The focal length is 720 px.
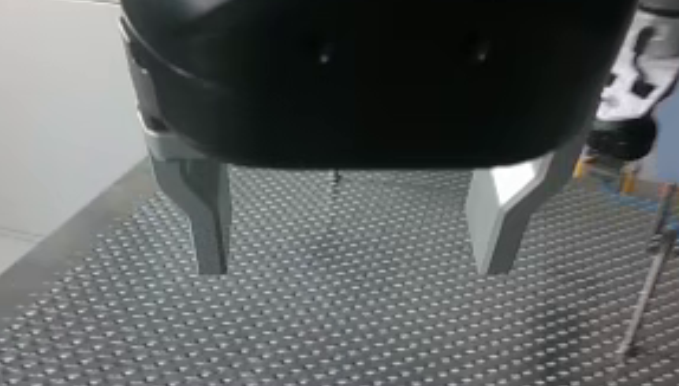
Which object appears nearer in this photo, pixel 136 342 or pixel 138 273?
pixel 136 342

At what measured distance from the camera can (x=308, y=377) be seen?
597mm

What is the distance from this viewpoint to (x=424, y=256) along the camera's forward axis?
0.784 meters

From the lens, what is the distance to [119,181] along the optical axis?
0.881 metres

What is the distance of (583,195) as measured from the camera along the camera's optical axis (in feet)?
3.130

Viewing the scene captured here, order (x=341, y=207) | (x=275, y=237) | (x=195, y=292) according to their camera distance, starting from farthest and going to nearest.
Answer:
(x=341, y=207) > (x=275, y=237) > (x=195, y=292)

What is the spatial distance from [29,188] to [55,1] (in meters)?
0.545

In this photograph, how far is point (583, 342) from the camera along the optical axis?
0.677 metres

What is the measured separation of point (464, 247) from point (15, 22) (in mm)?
1317

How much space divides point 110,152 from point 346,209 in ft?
3.572

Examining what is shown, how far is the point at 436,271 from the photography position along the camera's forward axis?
76.4cm

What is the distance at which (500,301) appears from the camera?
72.3cm

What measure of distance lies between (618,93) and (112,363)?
52.3 cm

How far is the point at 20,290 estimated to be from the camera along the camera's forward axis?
26.20 inches

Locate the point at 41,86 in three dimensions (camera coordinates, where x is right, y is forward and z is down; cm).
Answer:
(-72.5, 173.2, -25.9)

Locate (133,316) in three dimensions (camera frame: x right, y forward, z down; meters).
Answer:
(-0.190, 0.648, 0.113)

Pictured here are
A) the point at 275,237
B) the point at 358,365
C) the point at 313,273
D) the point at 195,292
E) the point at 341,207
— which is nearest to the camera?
the point at 358,365

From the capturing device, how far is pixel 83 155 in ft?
5.917

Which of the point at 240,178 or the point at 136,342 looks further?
the point at 240,178

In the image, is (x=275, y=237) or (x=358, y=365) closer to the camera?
(x=358, y=365)

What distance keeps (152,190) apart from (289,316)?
29.5 cm

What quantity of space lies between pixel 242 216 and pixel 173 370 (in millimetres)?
272

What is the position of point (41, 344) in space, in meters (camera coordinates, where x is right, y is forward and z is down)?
(-0.256, 0.600, 0.130)
